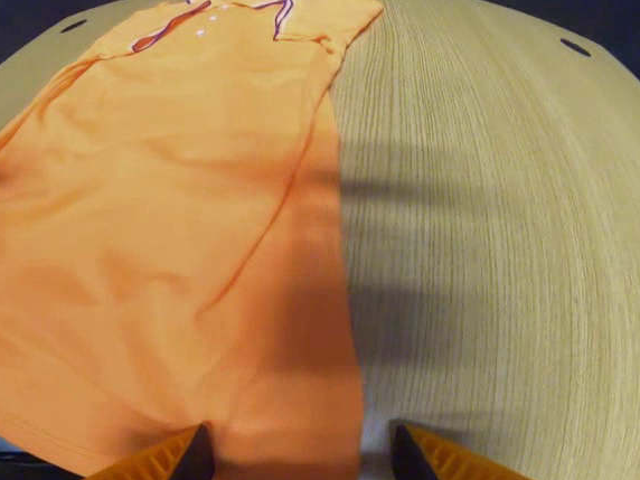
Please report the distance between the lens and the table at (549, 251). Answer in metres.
It's roughly 0.164 m from the lens.

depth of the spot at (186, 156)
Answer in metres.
About 0.186 m.

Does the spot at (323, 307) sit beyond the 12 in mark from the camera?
No

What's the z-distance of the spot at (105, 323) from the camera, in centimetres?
Around 13.3 cm.

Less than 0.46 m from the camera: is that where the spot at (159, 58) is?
Yes

